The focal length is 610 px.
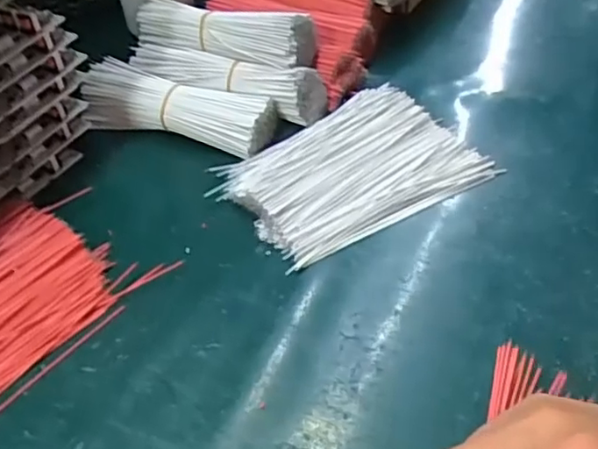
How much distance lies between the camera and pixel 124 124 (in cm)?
45.7

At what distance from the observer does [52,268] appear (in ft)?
1.161

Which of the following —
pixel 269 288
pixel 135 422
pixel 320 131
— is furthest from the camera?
pixel 320 131

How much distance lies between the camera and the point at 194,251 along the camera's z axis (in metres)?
0.374

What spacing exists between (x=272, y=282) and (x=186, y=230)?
0.239 ft

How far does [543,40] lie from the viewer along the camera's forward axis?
0.498 m

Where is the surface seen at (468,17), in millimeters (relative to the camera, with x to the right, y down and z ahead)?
(151, -185, 544)

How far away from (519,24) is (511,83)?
0.265ft

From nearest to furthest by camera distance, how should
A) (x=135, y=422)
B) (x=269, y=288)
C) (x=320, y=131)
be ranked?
(x=135, y=422) < (x=269, y=288) < (x=320, y=131)

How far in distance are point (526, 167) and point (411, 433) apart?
20.3 centimetres

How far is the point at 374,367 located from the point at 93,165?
257 millimetres

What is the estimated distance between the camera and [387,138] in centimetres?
41.3

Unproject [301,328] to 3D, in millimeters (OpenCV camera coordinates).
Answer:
(1, 56, 330)

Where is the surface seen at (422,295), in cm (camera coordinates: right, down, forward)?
(6.8, 3.9, 33.9)

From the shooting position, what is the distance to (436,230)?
367 millimetres

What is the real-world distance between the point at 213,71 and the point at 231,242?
0.149 meters

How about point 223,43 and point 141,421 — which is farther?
point 223,43

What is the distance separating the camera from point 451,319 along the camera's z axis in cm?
32.6

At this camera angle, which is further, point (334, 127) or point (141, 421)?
point (334, 127)

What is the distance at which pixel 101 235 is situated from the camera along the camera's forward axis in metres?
0.386

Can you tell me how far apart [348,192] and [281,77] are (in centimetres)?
10.5

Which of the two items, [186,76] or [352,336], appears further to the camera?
[186,76]

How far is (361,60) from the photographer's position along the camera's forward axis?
47.2 centimetres
